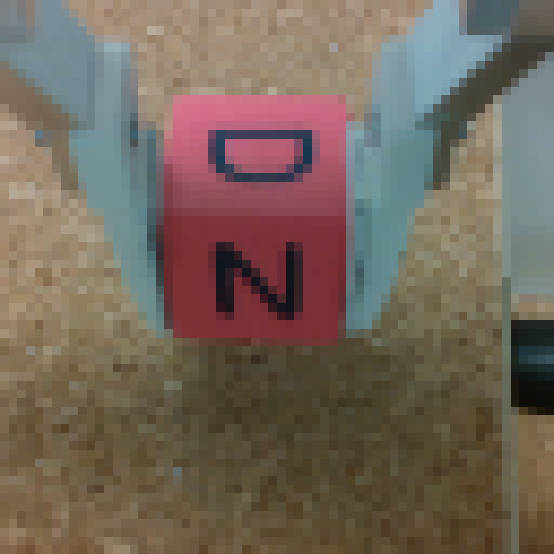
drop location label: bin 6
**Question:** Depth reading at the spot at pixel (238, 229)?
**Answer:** The spot at pixel (238, 229) sits about 17.5 centimeters away.

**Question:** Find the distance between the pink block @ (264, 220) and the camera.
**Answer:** Roughly 17.4 centimeters.

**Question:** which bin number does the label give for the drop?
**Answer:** bin 6

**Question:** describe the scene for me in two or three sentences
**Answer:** Two pale grey gripper fingers are holding a pinkish-red block with the dark letters D and N on its visible faces. Below it is a speckled tan surface that looks like cork. A dark, rounded object and a pale edge are partly visible on the right.

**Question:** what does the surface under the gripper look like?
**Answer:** speckled tan, cork-like

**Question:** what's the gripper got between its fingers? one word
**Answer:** block

